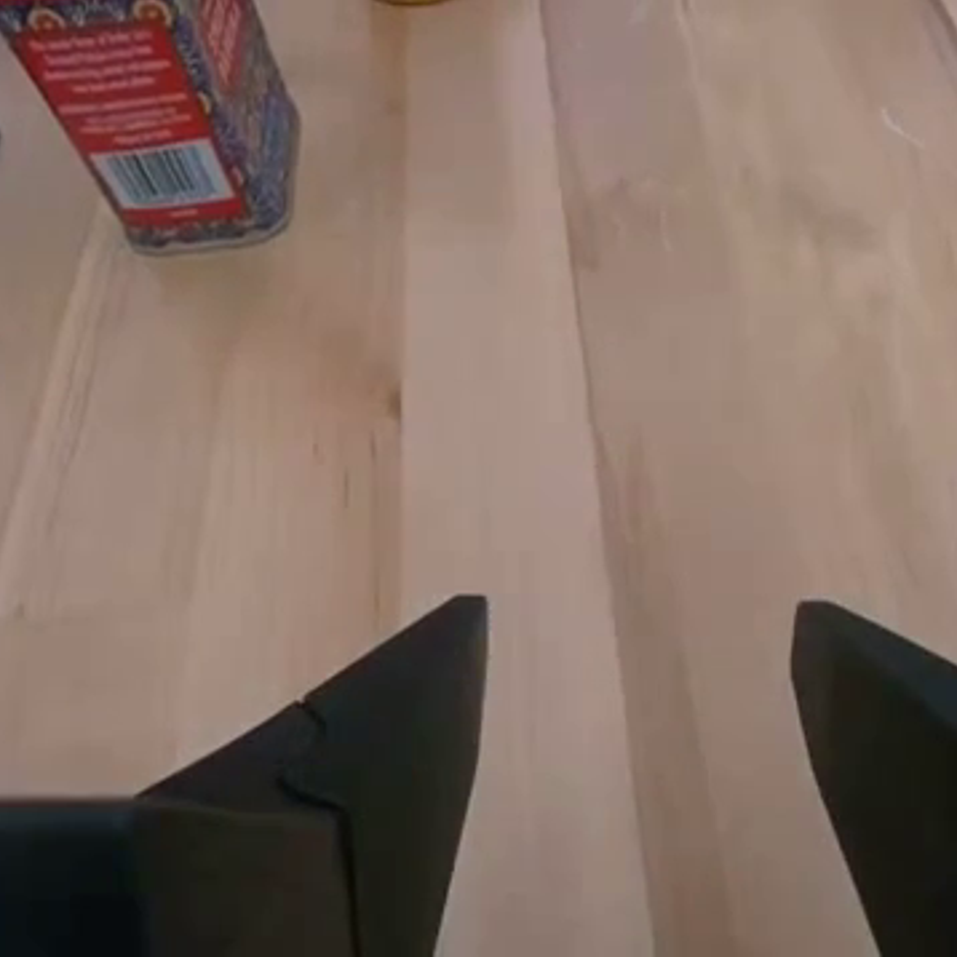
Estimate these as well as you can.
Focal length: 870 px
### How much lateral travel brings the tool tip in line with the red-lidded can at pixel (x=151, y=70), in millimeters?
left 110

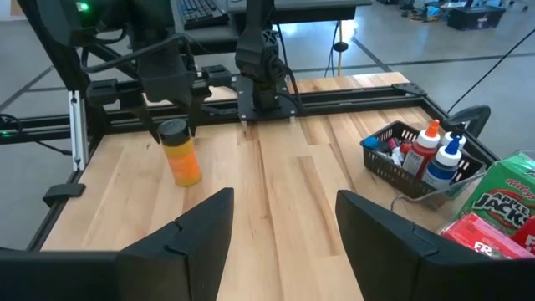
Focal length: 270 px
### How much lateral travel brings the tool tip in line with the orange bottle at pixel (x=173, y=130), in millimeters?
left 149

